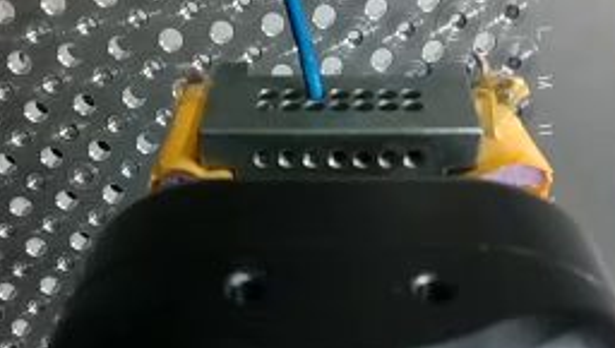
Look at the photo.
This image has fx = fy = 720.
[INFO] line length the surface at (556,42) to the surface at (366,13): 7.5 cm.
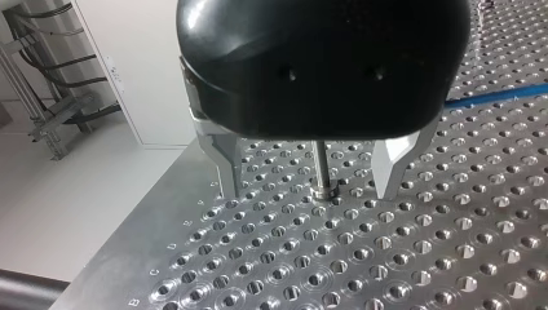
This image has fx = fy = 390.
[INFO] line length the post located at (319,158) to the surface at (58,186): 174.7 cm.
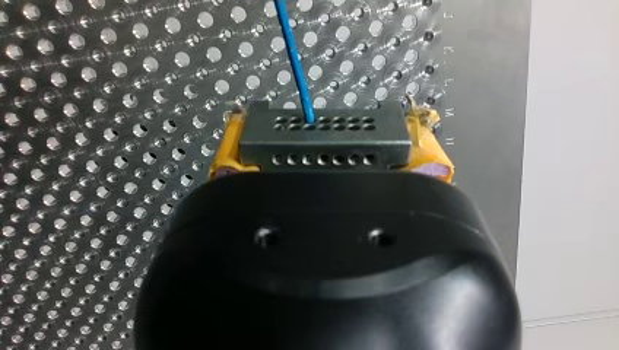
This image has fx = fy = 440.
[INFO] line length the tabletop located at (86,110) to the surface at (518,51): 27.8 cm.
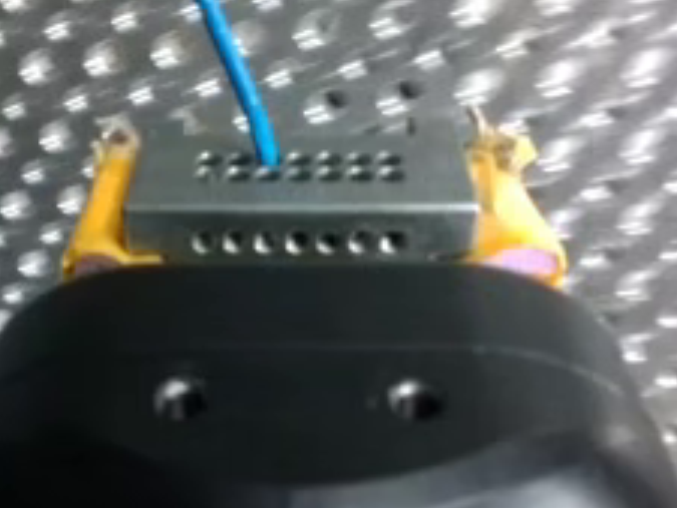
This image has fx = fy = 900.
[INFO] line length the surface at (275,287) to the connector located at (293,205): 2.7 cm.
